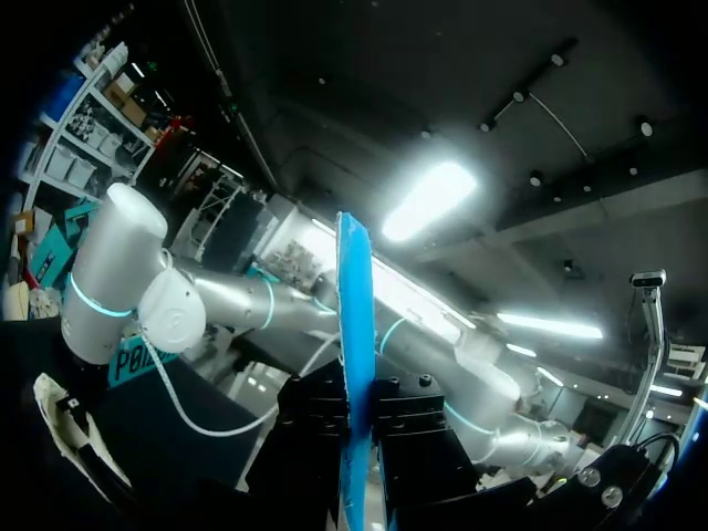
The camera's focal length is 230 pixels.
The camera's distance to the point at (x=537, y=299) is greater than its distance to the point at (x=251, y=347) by 2.41 m.
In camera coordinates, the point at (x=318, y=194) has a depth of 5.52 m.
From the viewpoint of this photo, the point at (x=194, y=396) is 0.51 m away.
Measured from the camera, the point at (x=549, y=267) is 2.75 m away.
